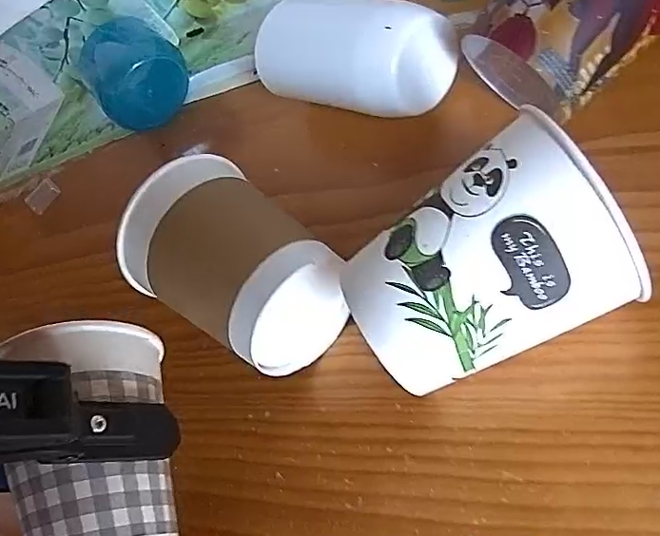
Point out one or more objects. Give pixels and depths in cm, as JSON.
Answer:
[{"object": "brown-sleeved cup", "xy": [220, 257], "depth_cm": 20.8}, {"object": "panda cup", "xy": [496, 252], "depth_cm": 15.9}]

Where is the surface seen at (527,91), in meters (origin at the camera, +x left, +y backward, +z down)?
(-0.083, -0.231, -0.077)

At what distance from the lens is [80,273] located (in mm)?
352

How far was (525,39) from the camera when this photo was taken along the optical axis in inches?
8.09

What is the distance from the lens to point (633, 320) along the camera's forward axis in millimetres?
188

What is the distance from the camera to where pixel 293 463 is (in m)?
0.217

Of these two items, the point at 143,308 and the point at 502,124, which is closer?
the point at 502,124

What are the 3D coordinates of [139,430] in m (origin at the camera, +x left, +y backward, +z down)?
(0.054, -0.155, 0.045)

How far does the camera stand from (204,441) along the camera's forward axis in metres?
0.241

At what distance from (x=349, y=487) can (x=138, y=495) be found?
0.082m

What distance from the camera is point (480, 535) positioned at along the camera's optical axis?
173 mm

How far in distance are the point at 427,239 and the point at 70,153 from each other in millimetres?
379

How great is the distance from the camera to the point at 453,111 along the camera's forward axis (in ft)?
0.904

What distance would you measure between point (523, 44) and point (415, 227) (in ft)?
0.312

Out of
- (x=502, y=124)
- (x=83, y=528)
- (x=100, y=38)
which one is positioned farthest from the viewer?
(x=100, y=38)

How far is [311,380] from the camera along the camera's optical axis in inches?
9.19

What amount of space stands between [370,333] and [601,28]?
0.154 meters
